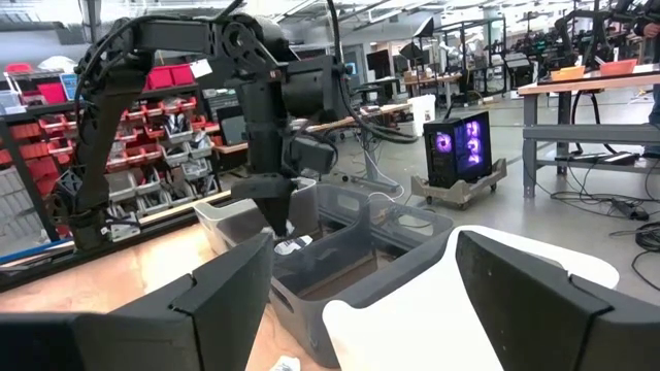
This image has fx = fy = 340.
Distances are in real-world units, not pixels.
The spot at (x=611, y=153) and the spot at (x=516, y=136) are one hundred nineteen centimetres apart.
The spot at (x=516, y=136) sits three hundred forty-four centimetres from the camera.
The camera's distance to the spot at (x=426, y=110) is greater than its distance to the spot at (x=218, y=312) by three hundred fifty-eight centimetres.
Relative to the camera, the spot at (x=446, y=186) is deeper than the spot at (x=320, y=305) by two hundred five centimetres.
